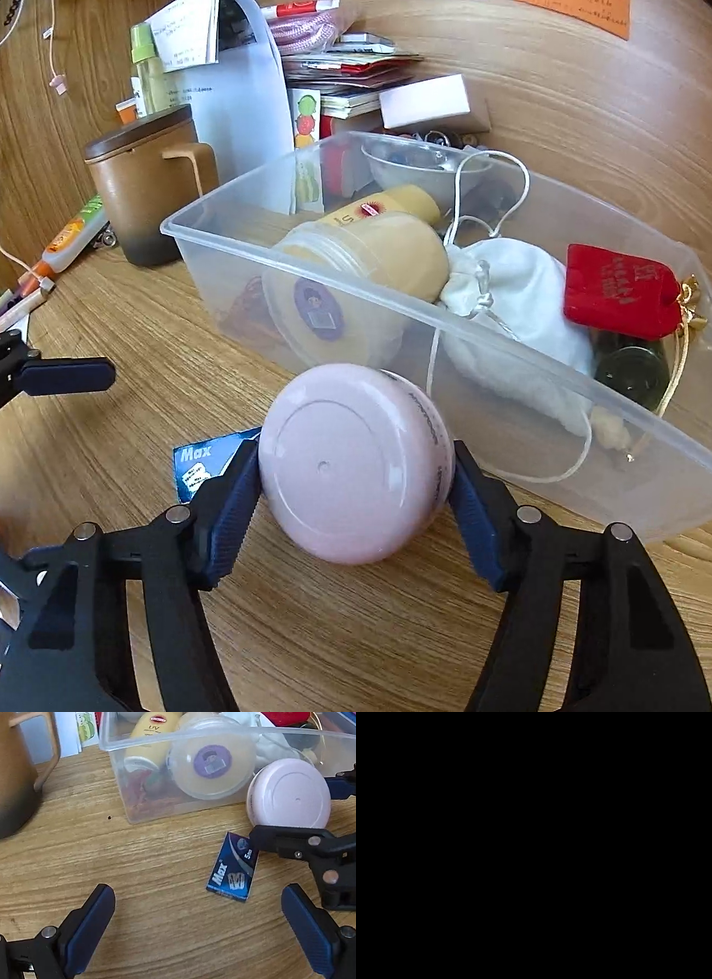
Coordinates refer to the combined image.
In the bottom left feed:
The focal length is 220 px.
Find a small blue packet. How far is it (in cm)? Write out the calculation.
Position in the image: (232, 868)
Opposite edges: (216, 860), (254, 873)
Size in the image = sqrt((254 - 216)^2 + (873 - 860)^2) = 40 px
True size: about 2.7 cm
Depth = focal length * true size / size in the image = 220 * 2.7 / 40 = 14.8 cm
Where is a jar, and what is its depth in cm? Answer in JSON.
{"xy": [288, 798], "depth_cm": 13.6}
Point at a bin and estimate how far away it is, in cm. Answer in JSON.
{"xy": [134, 795], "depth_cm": 14.2}
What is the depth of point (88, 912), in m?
0.082
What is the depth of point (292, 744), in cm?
14.6
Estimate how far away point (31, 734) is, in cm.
18.3
